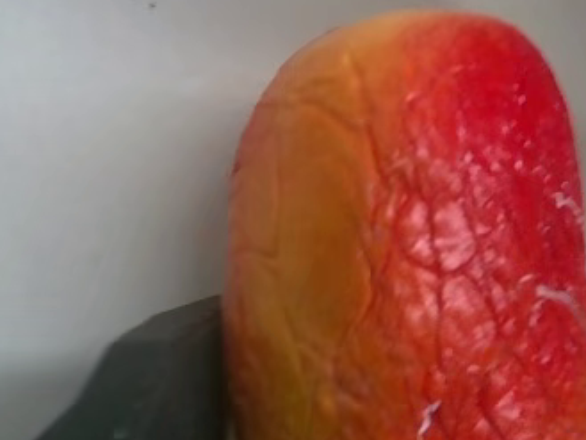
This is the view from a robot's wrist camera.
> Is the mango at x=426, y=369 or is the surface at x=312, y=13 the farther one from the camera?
surface at x=312, y=13
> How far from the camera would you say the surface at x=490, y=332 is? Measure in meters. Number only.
0.067
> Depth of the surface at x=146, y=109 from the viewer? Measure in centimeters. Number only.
11.1
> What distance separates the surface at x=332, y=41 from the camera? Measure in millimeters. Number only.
77
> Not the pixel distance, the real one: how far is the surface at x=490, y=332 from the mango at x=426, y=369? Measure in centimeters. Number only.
0.8
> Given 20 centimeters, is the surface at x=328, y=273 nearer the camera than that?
yes
